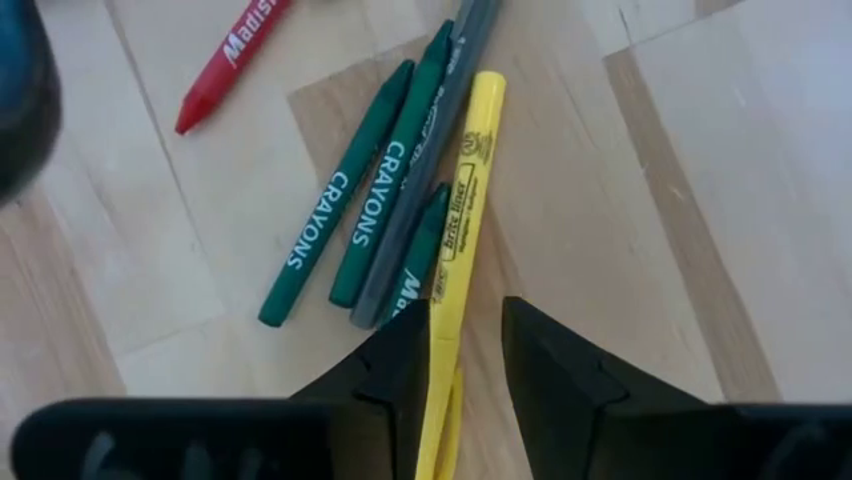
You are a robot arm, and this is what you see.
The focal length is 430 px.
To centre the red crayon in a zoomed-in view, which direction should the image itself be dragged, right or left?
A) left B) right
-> B
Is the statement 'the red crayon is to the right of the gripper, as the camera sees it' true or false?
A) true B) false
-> B
